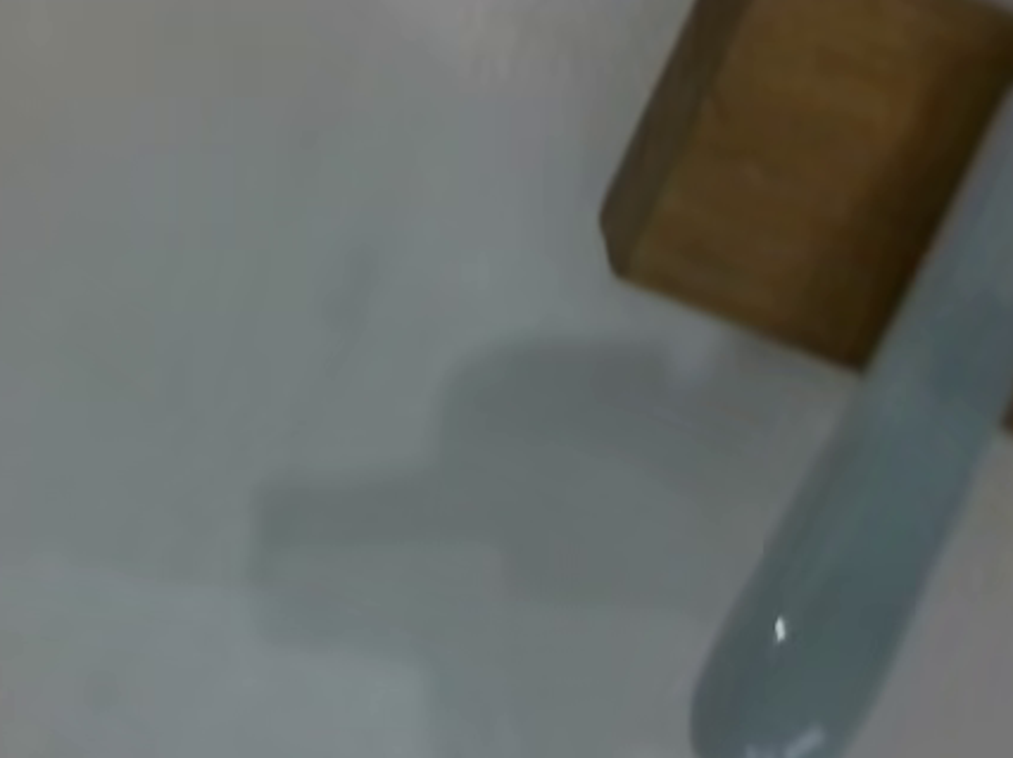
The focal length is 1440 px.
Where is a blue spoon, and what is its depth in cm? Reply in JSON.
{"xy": [878, 540], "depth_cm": 12.6}
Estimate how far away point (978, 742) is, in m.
0.18
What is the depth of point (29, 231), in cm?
17.3
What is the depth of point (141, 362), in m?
0.18
